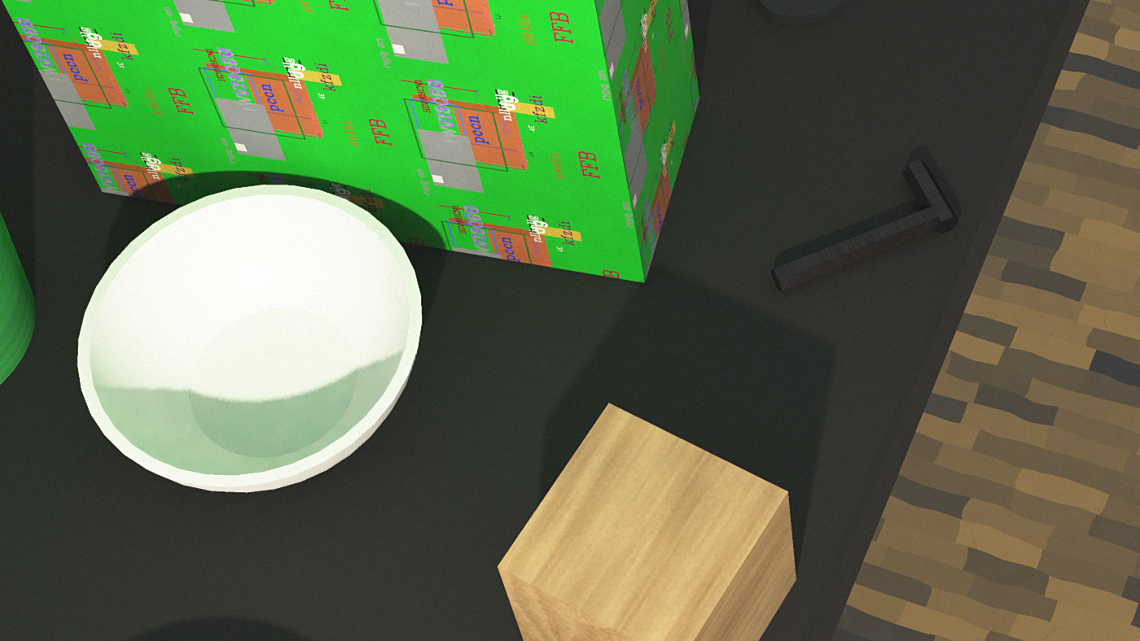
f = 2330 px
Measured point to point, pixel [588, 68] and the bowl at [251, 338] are 130 millimetres apart.
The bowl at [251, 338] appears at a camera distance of 594 millimetres.
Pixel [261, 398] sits 584 millimetres from the camera.
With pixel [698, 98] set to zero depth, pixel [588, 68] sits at -101 millimetres.
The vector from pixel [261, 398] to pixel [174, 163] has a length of 68 millimetres.
